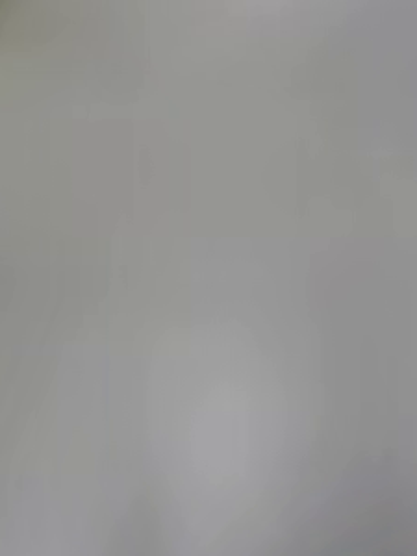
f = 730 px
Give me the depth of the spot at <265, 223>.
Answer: Around 16.2 inches
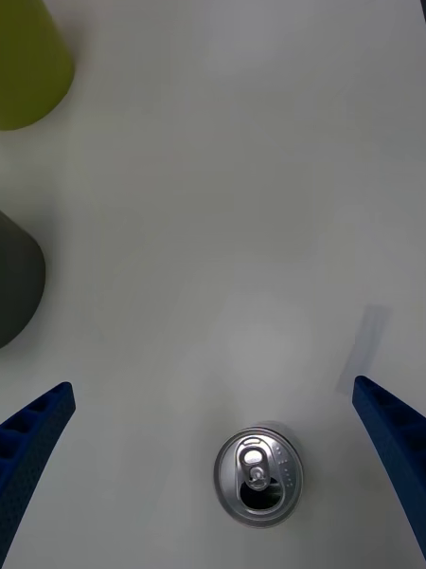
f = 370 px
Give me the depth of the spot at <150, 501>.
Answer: Around 12.3 inches
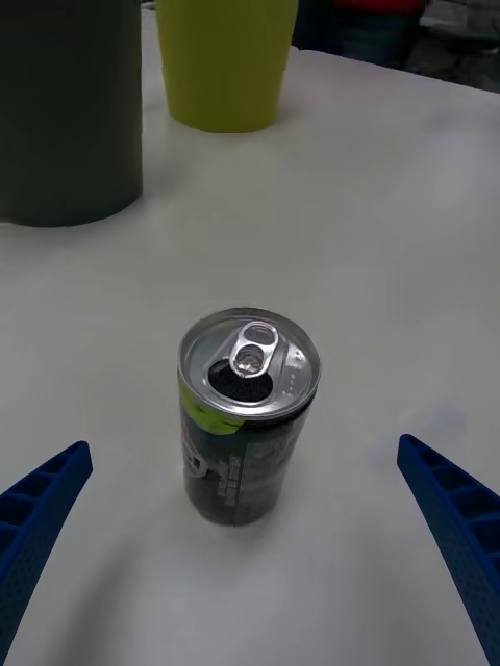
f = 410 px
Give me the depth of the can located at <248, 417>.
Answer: Around 5.3 inches
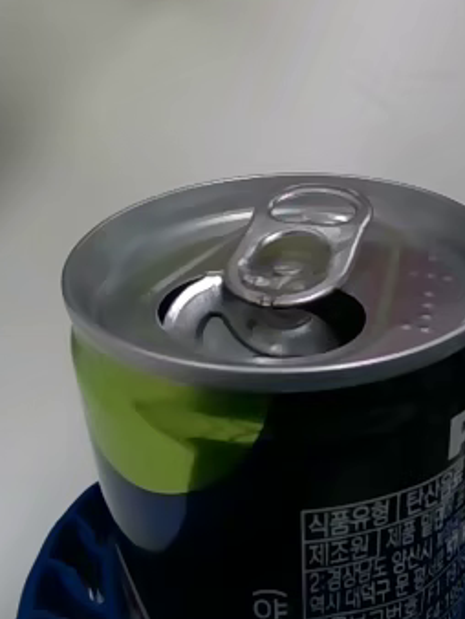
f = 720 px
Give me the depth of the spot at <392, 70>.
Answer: Around 19.1 inches
